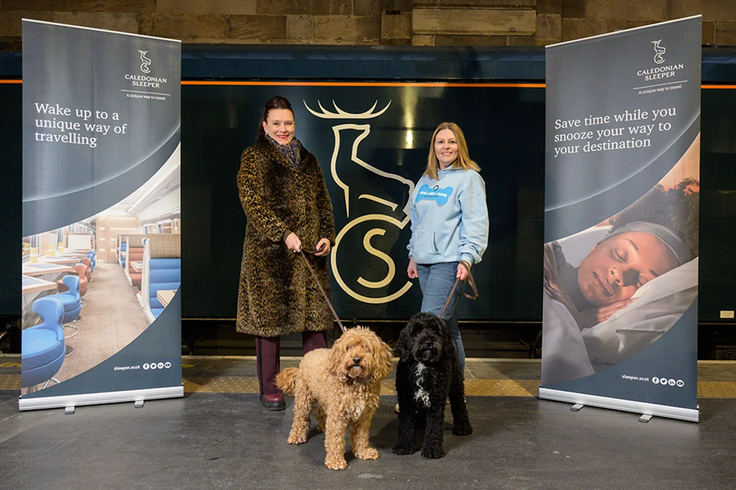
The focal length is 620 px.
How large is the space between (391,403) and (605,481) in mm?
1528

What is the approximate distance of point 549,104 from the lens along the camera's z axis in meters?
4.00

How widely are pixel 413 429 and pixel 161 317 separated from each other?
6.06ft

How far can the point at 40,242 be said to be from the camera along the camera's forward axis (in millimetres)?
3680

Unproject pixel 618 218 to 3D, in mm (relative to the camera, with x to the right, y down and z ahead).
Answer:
(1523, -158, 3750)

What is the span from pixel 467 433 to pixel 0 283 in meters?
3.96

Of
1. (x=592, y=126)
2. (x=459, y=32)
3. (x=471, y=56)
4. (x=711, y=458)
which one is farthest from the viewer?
(x=459, y=32)

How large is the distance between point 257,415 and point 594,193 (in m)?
2.45

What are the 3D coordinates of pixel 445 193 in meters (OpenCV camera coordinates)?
(0.44, -0.29, 3.48)

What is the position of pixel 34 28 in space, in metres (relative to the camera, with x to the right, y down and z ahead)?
(-1.94, -1.26, 3.59)

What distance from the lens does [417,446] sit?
3078mm

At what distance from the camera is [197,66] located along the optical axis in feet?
16.1

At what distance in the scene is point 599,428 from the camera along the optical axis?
11.2 ft

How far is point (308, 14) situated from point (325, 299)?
593 centimetres

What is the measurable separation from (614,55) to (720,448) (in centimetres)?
229

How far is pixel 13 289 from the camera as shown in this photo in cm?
500

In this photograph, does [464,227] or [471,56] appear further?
[471,56]

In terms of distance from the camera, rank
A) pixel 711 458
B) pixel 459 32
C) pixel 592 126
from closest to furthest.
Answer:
pixel 711 458, pixel 592 126, pixel 459 32

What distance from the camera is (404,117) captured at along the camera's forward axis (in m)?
4.90

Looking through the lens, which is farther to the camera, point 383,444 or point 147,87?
point 147,87

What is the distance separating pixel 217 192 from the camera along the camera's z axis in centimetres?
498

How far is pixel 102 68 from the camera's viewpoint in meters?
3.76
